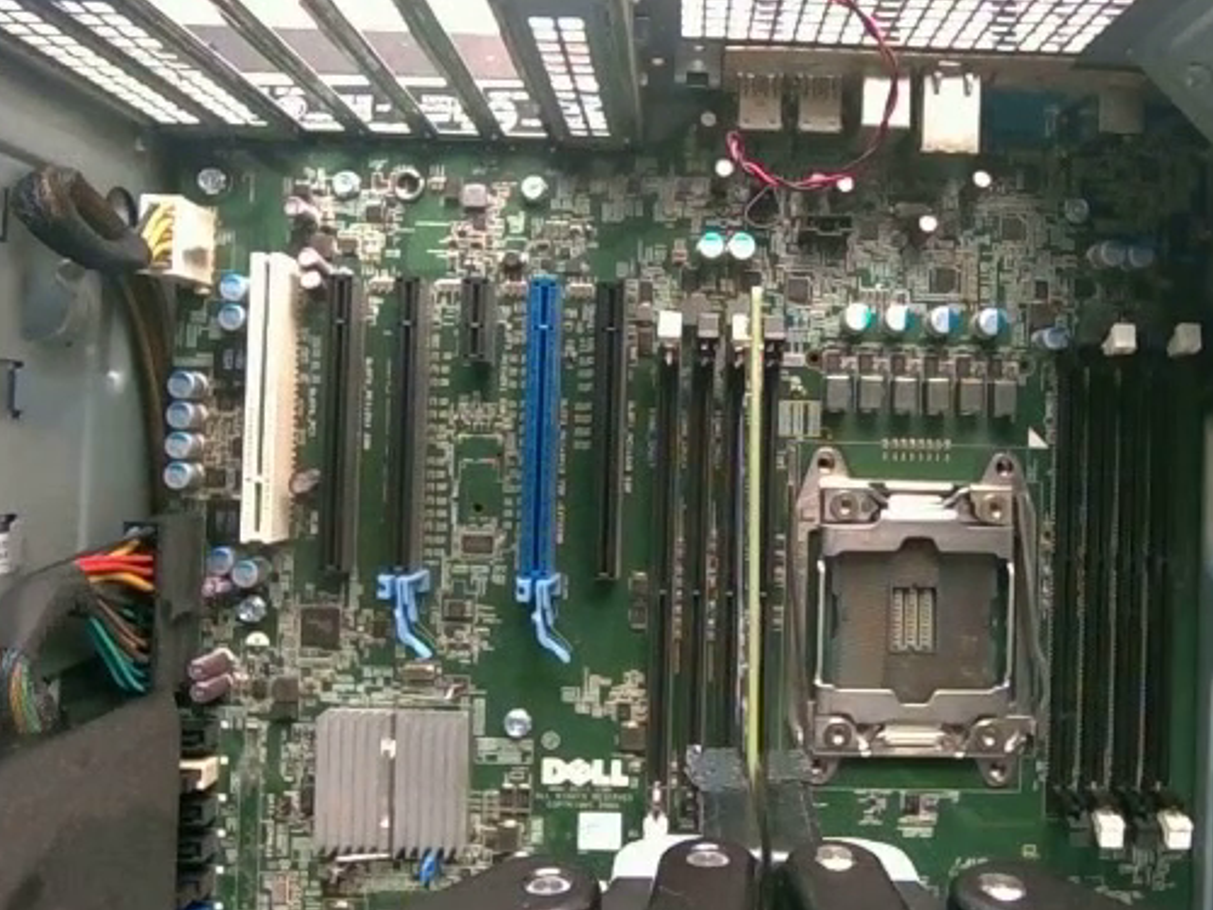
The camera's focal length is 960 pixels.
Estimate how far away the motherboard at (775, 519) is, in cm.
29.9
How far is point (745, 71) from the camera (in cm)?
28.0
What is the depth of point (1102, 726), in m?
0.295
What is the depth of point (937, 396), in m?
0.295
